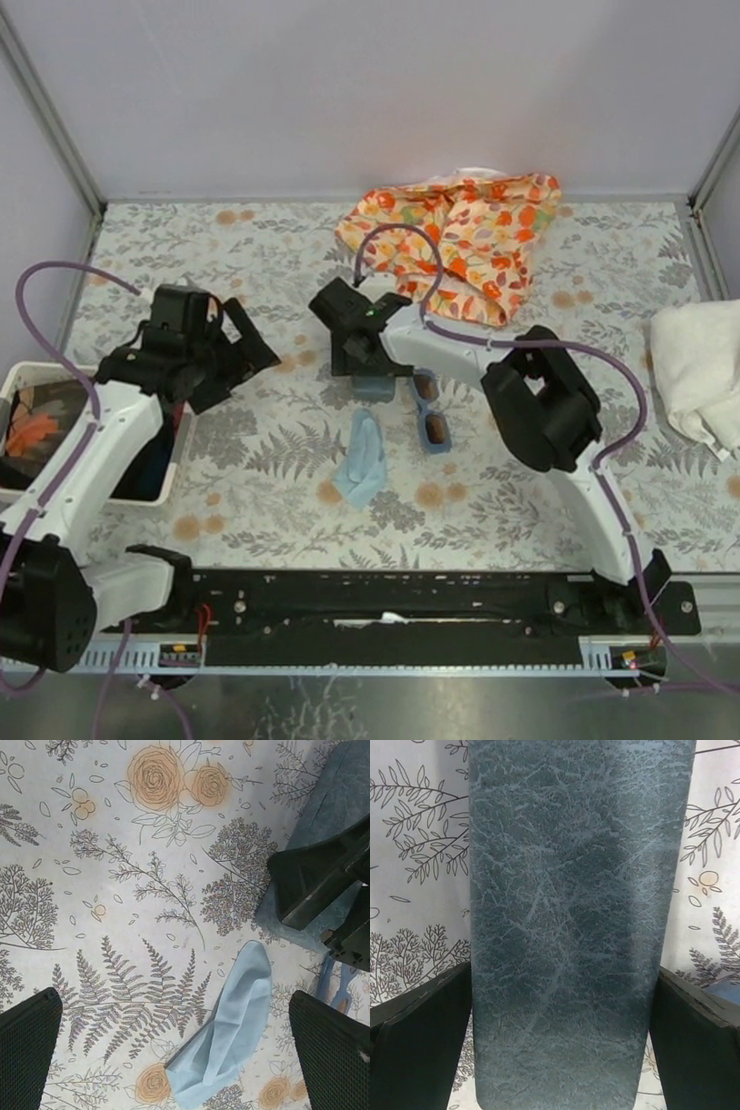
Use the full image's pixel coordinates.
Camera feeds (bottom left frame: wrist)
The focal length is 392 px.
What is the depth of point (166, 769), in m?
0.253
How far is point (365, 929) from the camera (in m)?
0.234
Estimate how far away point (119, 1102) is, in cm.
31.9
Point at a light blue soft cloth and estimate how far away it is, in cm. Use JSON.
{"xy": [226, 1025], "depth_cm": 33.2}
